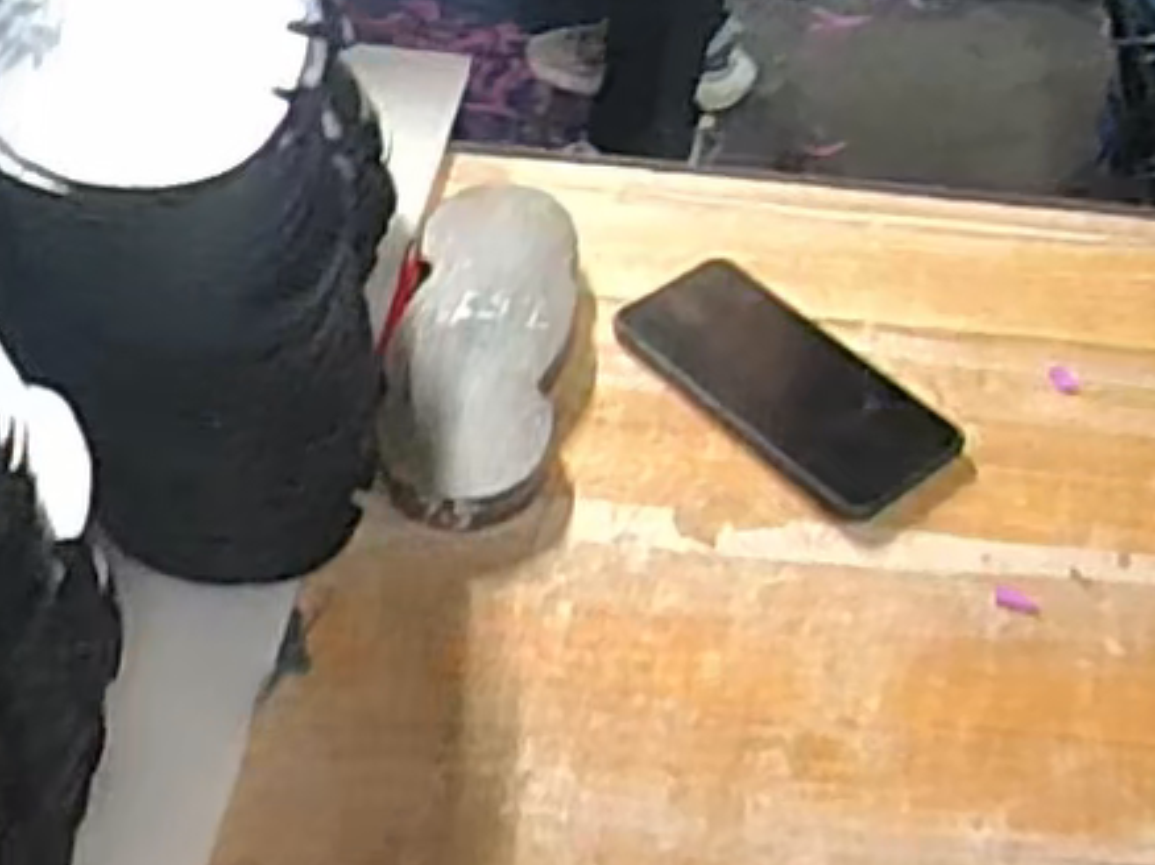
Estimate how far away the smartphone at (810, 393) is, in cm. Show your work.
Opposite edges: (650, 291), (919, 493)
Actual span parallel to the image plane ~ 15.5 cm
Span in pixels = sqrt((919 - 650)**2 + (493 - 291)**2) = 336 px
Focal length ~ 1590 px
Depth = focal length * actual span / span in pixels = 1590 * 15.5 / 336 = 73.3 cm
